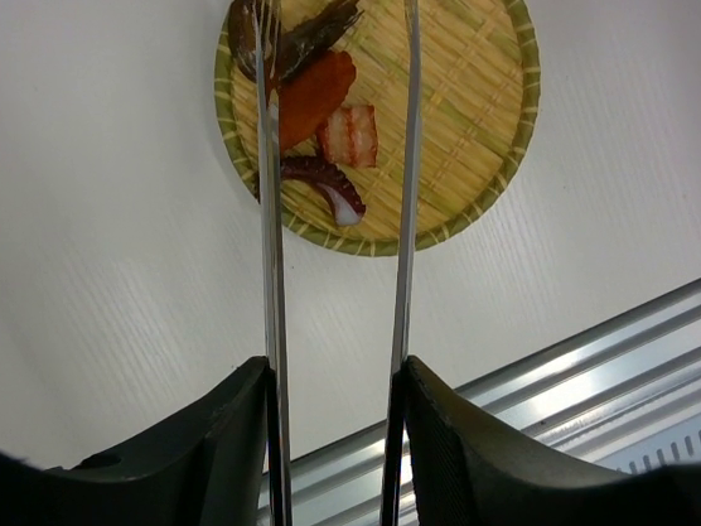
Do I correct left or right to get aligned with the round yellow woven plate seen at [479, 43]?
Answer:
To grasp the round yellow woven plate seen at [479, 43], the jaws have to slide right.
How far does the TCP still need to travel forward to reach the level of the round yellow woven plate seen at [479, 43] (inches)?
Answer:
Along where the gripper points, the separation between its tips and the round yellow woven plate seen at [479, 43] is 8.0 inches.
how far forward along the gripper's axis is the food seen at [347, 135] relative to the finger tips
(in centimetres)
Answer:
The approach-axis offset between the TCP and the food seen at [347, 135] is 16.4 centimetres.
